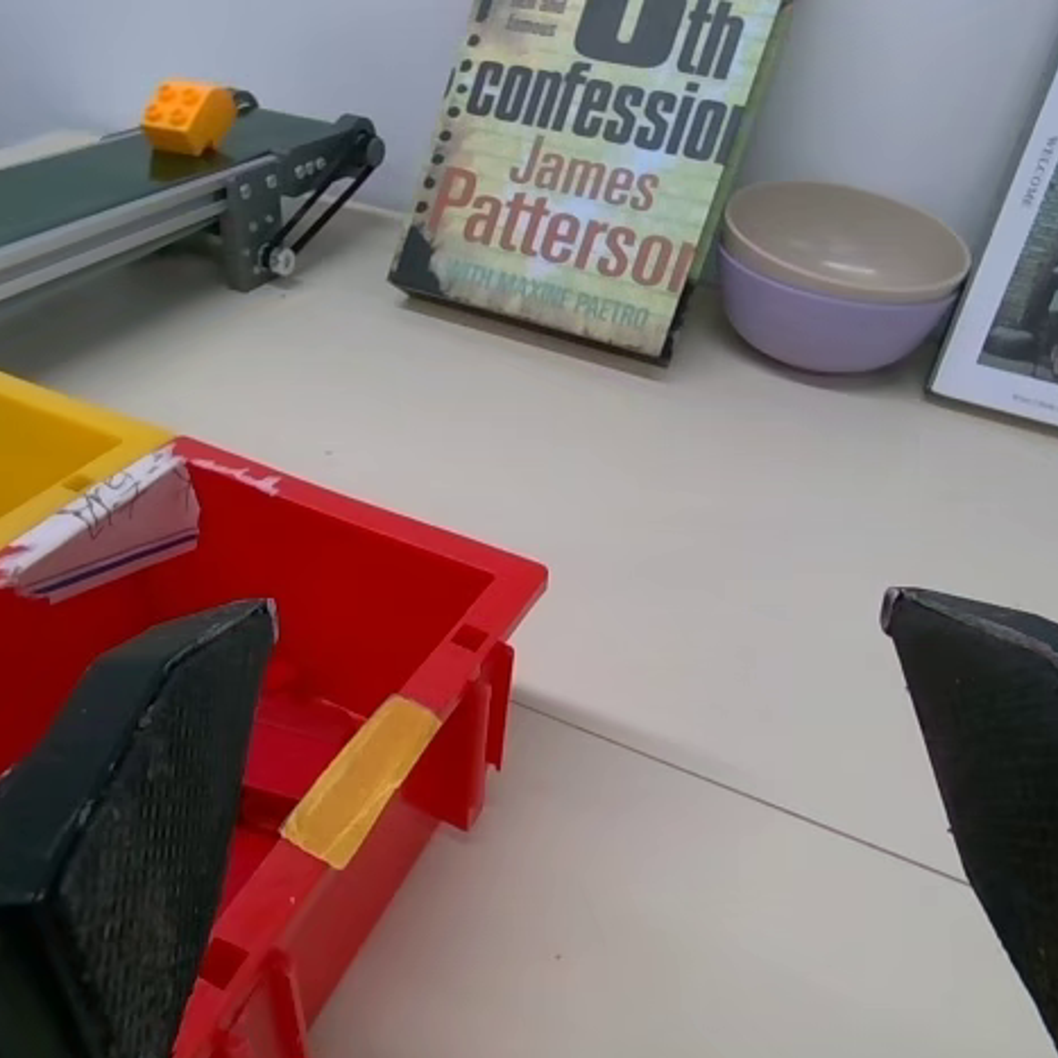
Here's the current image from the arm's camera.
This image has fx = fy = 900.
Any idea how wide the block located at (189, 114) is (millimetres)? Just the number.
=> 48
